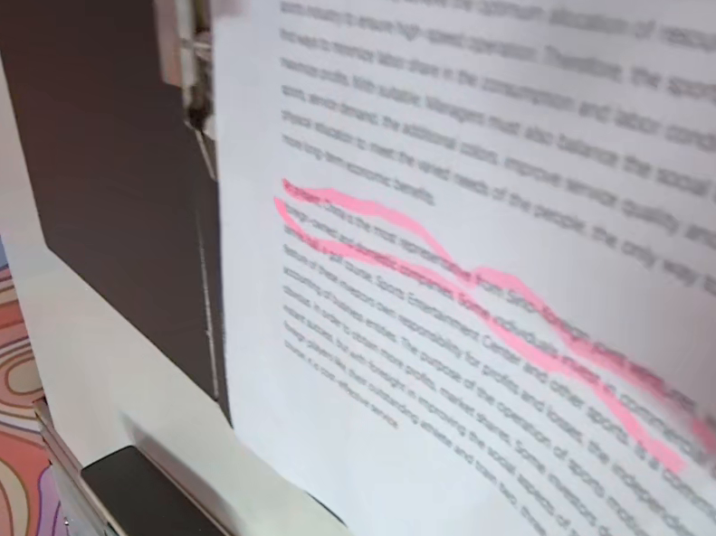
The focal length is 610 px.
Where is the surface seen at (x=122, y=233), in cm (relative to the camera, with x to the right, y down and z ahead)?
(-11.7, -1.4, 32.1)

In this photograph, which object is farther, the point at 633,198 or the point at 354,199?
the point at 354,199

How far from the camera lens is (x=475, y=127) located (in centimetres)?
13.3

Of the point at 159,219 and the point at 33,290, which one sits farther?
the point at 33,290

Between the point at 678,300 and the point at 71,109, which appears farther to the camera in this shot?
the point at 71,109

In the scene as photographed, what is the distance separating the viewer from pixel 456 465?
16.2 centimetres

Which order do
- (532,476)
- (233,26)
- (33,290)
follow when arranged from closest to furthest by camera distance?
1. (532,476)
2. (233,26)
3. (33,290)

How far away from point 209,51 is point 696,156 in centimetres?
15.3

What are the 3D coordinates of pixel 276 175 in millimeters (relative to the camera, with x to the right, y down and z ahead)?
(-24, -26, 195)

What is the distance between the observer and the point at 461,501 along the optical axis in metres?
0.164

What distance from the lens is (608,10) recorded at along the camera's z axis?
0.344ft

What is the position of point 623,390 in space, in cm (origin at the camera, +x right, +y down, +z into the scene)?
(5.4, 2.3, 11.7)

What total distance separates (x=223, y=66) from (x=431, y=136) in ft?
0.289

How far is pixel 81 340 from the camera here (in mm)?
454

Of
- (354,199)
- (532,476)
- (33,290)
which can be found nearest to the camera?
(532,476)

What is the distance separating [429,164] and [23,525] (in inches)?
29.89

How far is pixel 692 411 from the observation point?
0.353 feet

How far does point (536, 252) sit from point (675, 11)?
48 millimetres

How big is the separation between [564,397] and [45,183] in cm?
37.6

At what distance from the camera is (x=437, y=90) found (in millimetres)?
138

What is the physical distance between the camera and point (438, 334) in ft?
0.511

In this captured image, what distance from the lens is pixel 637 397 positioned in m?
0.115

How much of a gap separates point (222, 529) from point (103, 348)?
156mm
